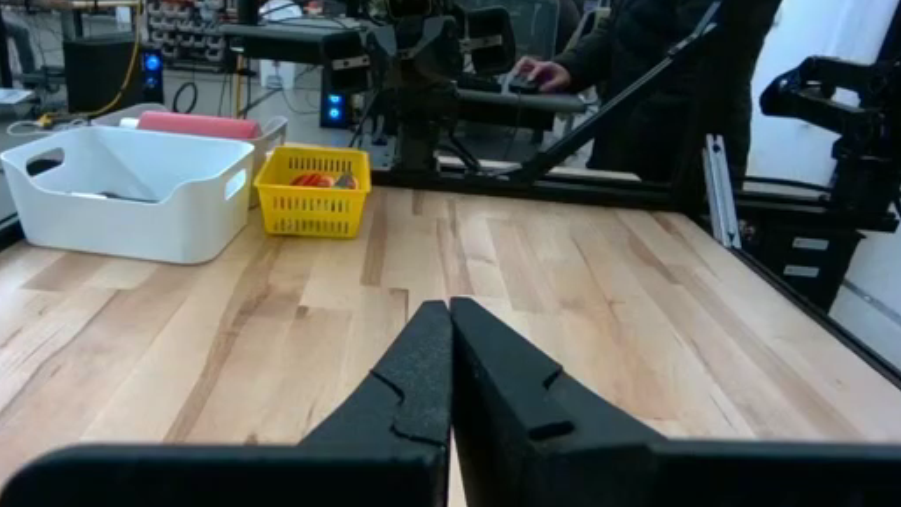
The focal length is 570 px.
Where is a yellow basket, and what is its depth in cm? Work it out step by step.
Position in the image: (311, 211)
Opposite edges: (258, 188), (366, 195)
Apparent size = sqrt((366 - 258)**2 + (195 - 188)**2) = 108 px
Actual size ~ 10.6 cm
Depth = focal length * actual size / apparent size = 570 * 10.6 / 108 = 55.9 cm
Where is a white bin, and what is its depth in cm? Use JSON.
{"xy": [135, 176], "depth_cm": 61.3}
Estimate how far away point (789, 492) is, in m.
0.04
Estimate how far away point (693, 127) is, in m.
0.71
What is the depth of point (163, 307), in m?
0.44
